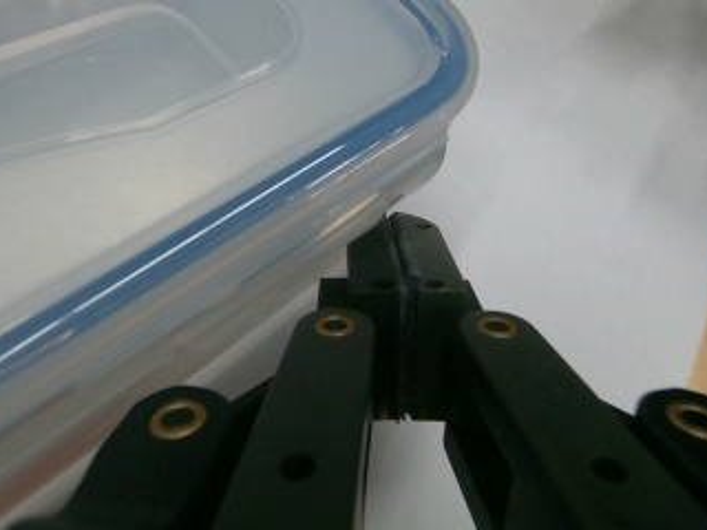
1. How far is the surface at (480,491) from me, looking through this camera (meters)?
~0.070 meters.
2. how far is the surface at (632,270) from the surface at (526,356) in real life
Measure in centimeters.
~10.7 centimeters.
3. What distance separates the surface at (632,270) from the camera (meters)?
~0.155 meters.
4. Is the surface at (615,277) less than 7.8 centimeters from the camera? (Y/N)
N.
